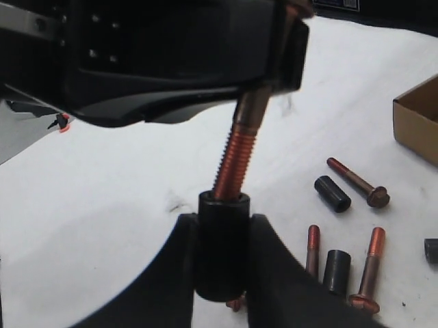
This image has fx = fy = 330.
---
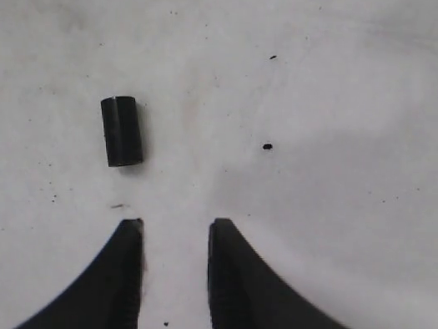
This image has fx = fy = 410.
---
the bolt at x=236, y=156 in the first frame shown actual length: 0.037 m.
